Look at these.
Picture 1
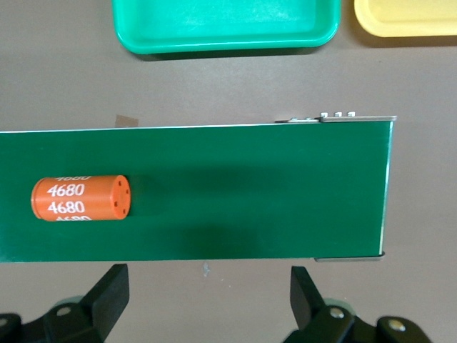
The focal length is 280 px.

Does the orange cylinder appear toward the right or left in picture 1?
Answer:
left
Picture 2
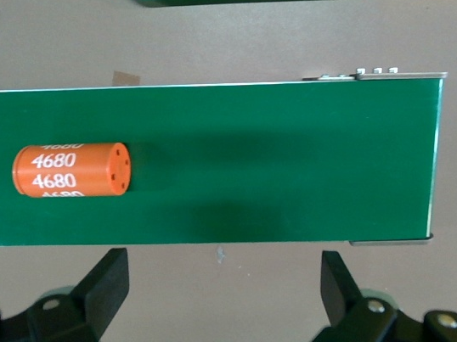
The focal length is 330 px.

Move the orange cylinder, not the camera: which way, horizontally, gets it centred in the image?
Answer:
right
